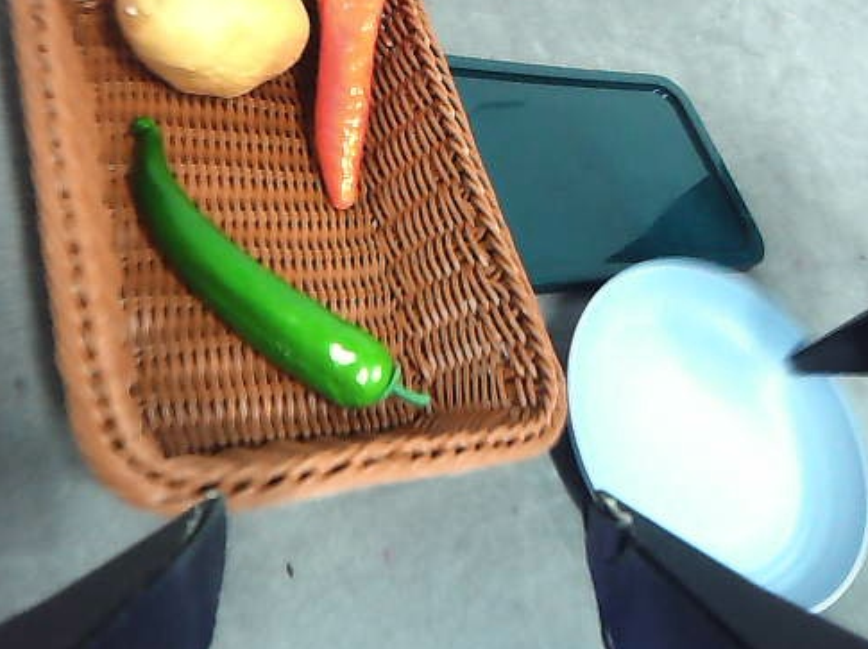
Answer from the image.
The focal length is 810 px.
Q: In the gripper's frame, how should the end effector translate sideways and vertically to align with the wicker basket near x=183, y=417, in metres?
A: 0.086 left, 0.059 down
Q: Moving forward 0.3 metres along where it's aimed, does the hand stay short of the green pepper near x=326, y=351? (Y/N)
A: N
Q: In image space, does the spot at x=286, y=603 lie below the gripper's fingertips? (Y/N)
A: Y
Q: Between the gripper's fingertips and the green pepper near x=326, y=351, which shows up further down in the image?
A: the gripper's fingertips
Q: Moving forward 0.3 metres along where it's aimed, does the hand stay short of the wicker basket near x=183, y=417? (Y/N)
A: N
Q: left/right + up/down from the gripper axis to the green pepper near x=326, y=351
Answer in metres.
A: 0.032 left, 0.037 down
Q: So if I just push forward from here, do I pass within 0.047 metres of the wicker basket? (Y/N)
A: N
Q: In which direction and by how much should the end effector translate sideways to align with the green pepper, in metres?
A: 0.032 left
